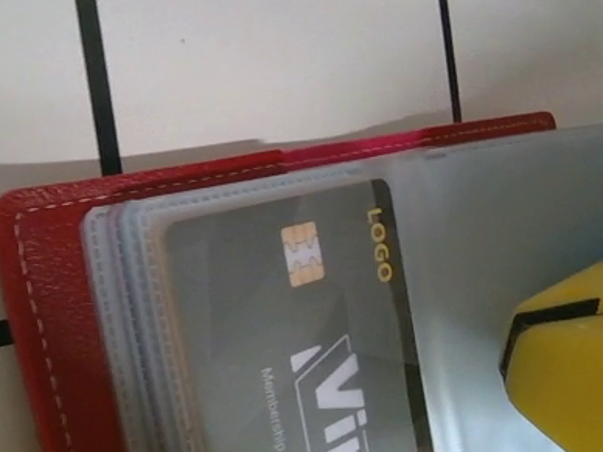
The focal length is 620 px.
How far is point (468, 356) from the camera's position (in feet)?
0.45

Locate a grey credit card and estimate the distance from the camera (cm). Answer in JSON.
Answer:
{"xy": [288, 340], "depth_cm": 10.8}

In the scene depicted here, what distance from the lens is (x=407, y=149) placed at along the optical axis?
144mm

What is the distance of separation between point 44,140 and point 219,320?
0.04 meters

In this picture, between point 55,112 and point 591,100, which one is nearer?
point 55,112

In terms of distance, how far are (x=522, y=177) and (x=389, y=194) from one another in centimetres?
3.1

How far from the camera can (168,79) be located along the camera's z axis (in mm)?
112

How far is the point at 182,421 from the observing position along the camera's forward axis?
94 millimetres

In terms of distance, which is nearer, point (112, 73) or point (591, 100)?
point (112, 73)

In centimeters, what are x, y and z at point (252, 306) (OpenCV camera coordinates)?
(-0.8, 1.4, 10.4)

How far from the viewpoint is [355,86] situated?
14.4 centimetres

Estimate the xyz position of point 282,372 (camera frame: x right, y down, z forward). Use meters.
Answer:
(-0.004, 0.026, 0.107)

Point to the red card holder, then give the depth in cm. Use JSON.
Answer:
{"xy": [47, 340], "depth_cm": 8.8}

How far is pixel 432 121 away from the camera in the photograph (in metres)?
0.16

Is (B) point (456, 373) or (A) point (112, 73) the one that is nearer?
(A) point (112, 73)

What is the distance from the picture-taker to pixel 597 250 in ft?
0.50

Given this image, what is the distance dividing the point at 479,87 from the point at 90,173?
0.381ft

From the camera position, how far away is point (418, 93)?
0.522 ft
